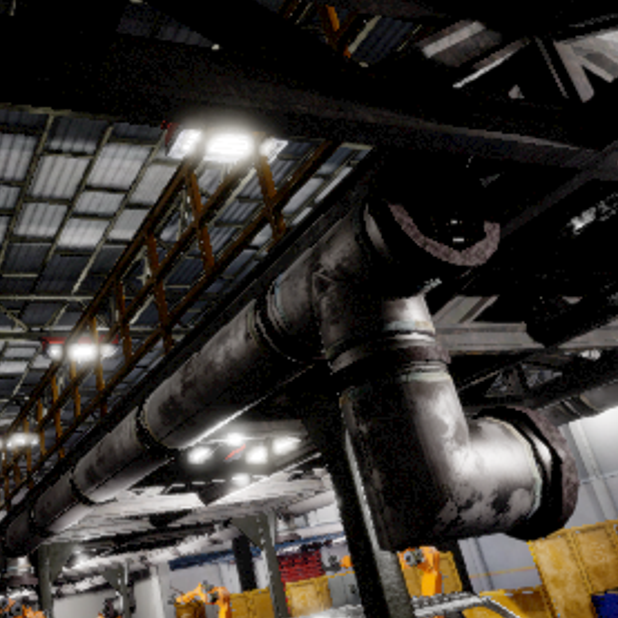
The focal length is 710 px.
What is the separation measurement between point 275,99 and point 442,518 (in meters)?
1.77

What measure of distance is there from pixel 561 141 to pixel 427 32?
46.4 inches

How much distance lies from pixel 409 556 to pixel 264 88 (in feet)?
32.1

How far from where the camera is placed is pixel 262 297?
379cm

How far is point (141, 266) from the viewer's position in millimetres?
15512

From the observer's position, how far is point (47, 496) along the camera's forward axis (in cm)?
760

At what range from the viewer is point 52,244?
13.4 m

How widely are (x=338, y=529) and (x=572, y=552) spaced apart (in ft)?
58.1

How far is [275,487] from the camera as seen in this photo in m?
10.8

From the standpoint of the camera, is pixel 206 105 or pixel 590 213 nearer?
pixel 206 105

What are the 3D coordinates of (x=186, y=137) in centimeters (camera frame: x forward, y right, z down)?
(910, -163, -224)

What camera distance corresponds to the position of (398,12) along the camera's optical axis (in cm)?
269

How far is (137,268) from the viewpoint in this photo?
1556cm

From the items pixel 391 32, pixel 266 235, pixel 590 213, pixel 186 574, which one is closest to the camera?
pixel 590 213

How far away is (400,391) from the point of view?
3.09 meters

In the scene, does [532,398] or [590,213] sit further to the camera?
[532,398]

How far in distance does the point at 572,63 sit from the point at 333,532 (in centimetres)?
2839

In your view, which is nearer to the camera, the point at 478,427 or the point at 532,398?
the point at 478,427

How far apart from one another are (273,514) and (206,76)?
11251 mm

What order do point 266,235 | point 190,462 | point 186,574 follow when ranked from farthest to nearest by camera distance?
point 186,574 → point 266,235 → point 190,462

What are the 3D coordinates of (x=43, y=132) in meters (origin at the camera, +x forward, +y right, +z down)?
(10.33, -4.09, -2.71)

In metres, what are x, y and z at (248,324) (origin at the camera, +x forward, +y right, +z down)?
(3.91, -0.35, 0.08)

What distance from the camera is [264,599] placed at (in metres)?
22.4
